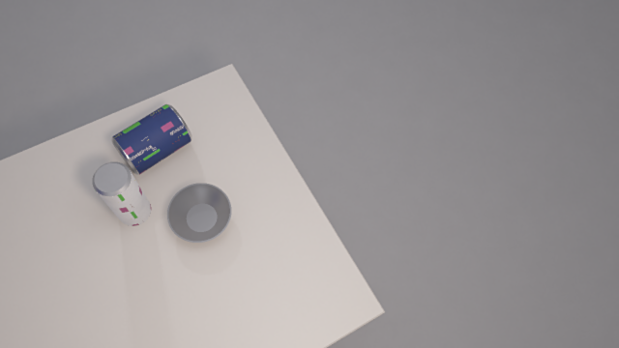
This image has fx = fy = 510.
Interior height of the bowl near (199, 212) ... 1.0 inches
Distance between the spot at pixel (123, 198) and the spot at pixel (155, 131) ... 5.4 inches
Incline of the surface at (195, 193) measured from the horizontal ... 47 degrees
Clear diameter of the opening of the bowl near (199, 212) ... 3.8 inches
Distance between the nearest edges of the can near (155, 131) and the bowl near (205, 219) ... 2.5 inches
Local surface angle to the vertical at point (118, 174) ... 90 degrees
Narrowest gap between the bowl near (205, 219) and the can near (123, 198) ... 1.3 inches
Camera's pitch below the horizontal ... 65 degrees
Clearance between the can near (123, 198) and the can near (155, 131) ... 1.0 inches
